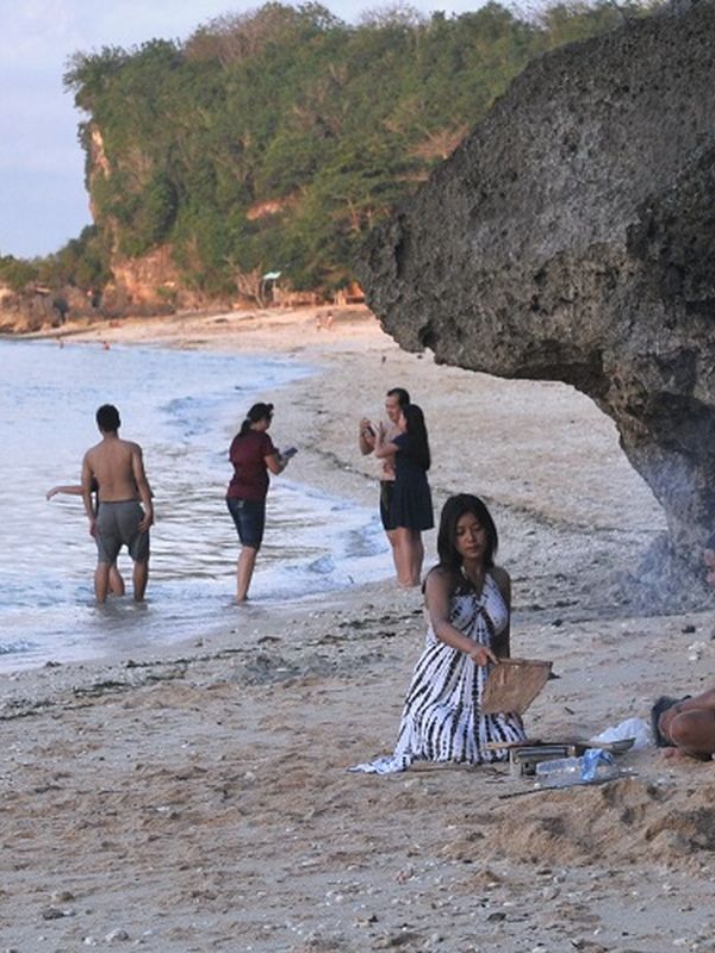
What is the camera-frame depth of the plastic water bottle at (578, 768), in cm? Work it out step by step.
Edge pixels: (534, 777), (621, 768)
True size across the line of sight ≈ 31.4 cm
Size in the image = √((621 - 534)² + (777 - 768)²) = 87 px
Focal length ≈ 3750 px
Depth = focal length × true size / size in the image = 3750 × 31.4 / 87 = 1353.4 cm
